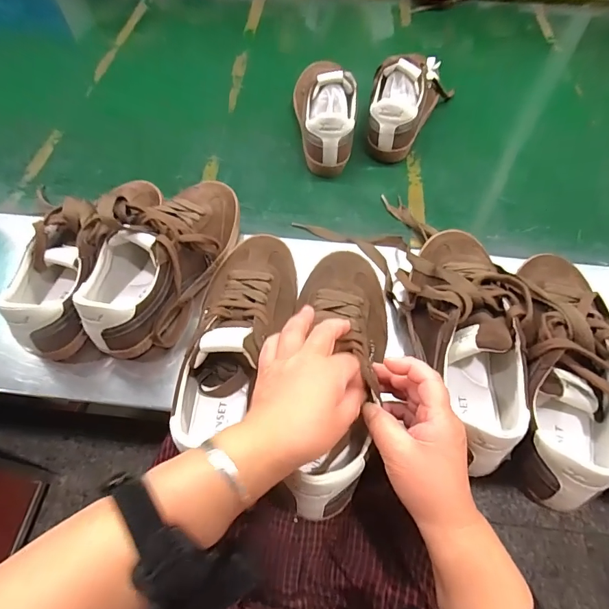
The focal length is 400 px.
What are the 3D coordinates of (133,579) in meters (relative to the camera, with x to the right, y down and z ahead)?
(-0.095, 0.153, 0.225)

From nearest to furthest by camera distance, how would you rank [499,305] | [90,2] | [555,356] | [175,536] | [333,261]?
[175,536] < [555,356] < [499,305] < [333,261] < [90,2]

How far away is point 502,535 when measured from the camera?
97.0 cm

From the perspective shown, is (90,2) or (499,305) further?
(90,2)

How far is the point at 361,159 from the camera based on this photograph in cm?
65.3

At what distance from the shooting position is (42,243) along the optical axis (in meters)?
0.416

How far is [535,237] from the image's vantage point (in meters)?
0.566

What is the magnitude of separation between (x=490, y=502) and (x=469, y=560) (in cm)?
89.3

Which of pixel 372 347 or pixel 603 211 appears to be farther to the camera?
pixel 603 211

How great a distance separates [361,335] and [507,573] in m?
0.201

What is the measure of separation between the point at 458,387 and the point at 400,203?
0.304 meters

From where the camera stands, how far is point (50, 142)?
2.164 ft

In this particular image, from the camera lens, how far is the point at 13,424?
1045 mm

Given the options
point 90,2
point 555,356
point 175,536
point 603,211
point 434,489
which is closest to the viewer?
point 175,536

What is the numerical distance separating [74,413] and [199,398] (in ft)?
3.056

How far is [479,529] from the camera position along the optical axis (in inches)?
10.72

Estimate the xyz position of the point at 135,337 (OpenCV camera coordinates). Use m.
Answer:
(-0.171, 0.034, 0.409)

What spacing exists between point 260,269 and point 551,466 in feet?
1.016

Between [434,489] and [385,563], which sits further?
[385,563]

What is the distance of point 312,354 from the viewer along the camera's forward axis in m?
0.310

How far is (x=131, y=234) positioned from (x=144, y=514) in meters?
0.260

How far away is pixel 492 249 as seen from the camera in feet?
1.836

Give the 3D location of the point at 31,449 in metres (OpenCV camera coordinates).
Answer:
(-0.726, 0.385, 1.075)
